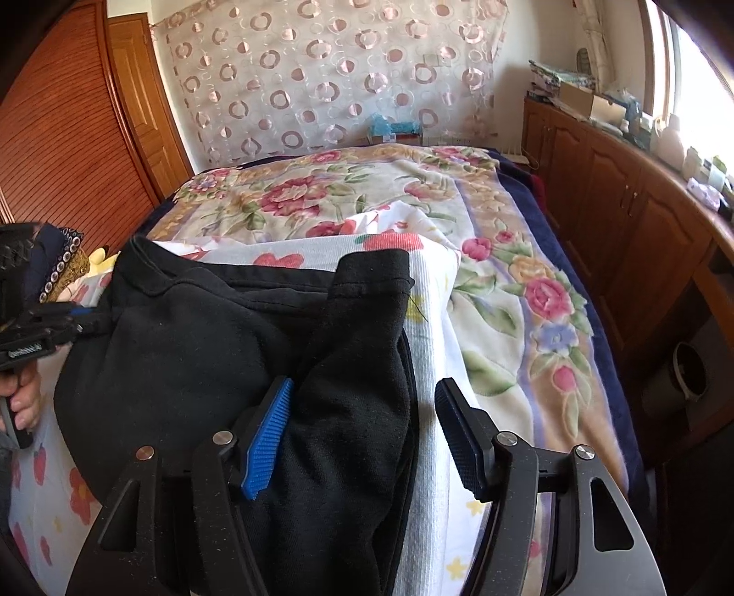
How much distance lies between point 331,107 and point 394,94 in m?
0.395

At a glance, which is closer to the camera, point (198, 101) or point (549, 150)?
point (549, 150)

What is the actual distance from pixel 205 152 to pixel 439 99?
1653mm

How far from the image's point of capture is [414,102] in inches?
53.03

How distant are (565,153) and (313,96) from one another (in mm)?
1459

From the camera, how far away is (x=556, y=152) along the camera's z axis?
3.404ft

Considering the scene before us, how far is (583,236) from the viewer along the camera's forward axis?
0.969 m

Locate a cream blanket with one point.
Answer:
(331, 197)

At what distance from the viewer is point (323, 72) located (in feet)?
4.029

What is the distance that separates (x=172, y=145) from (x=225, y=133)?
0.403m

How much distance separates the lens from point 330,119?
1.489m

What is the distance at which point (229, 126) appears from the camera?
4.899 feet

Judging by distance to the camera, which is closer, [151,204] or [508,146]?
[151,204]

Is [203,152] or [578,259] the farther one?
[203,152]

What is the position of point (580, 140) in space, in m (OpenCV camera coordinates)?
(0.954, -0.765, 0.803)

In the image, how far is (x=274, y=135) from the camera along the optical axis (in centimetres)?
157.4

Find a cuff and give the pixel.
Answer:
(373, 270)

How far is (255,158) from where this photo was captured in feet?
5.622

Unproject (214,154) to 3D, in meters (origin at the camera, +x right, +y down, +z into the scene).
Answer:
(-1.100, -1.175, 1.656)
